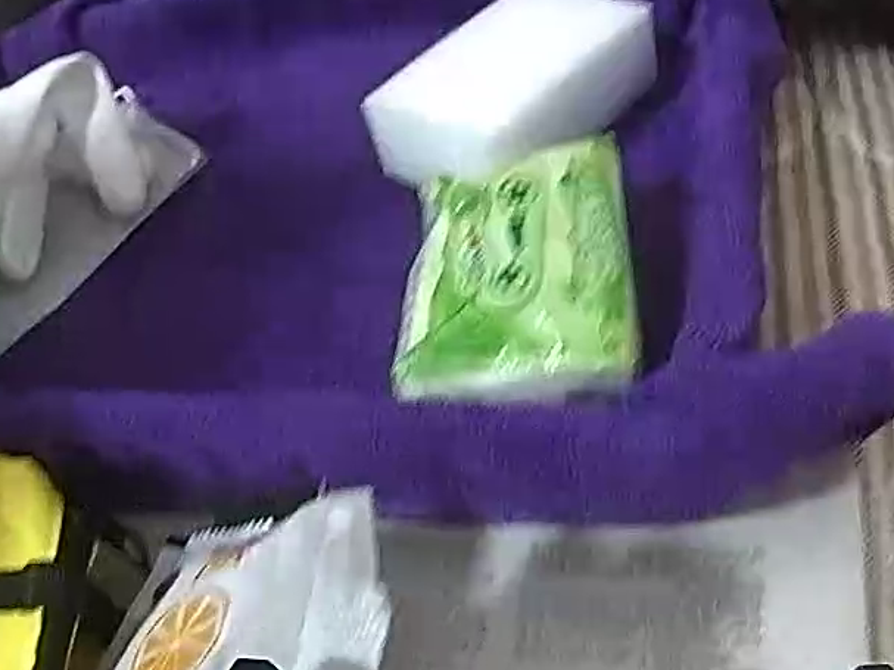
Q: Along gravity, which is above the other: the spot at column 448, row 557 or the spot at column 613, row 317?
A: The spot at column 613, row 317.
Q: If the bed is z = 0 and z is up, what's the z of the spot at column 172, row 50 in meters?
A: 0.019 m.
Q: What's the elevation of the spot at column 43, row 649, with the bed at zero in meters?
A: 0.029 m.
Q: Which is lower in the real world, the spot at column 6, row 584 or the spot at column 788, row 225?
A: The spot at column 788, row 225.
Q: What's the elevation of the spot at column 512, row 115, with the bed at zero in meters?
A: 0.036 m.
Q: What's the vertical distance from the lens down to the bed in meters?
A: 0.177 m.
